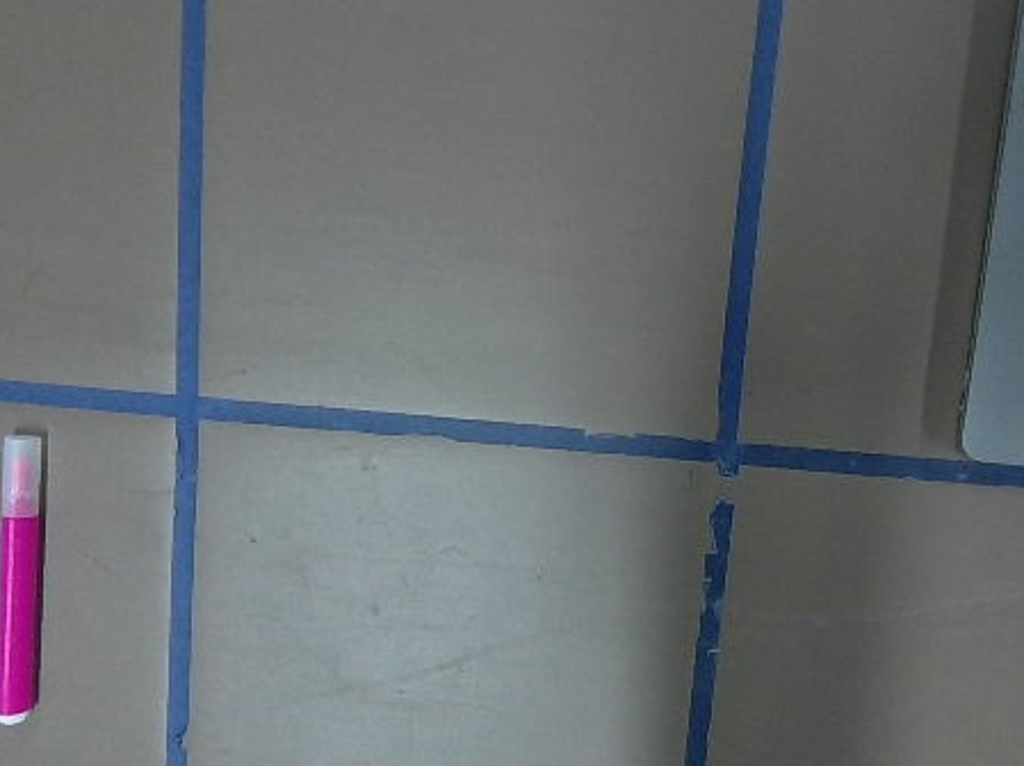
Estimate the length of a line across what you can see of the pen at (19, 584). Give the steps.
True span ≈ 13.4 cm
Edges: (15, 724), (24, 437)
Span in pixels = √((24 - 15)² + (724 - 437)²) = 287 px
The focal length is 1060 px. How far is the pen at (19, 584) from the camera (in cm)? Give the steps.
Distance from the camera = focal length × true span / span in pixels = 1060 × 13.4 / 287 = 49.5 cm
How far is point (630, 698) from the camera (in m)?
0.488
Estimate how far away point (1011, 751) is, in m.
0.486
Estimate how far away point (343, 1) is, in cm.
44.5
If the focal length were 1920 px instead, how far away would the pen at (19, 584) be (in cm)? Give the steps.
Distance from the camera = focal length × true span / span in pixels = 1920 × 13.4 / 287 = 89.6 cm
